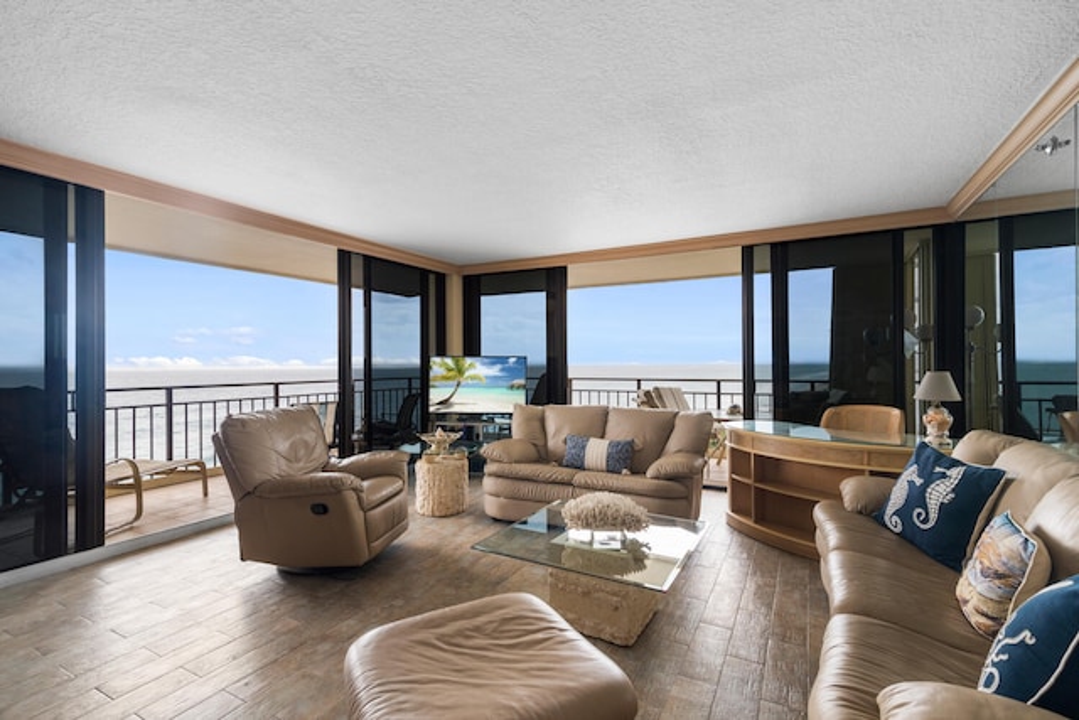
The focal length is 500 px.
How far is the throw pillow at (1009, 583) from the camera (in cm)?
153.3
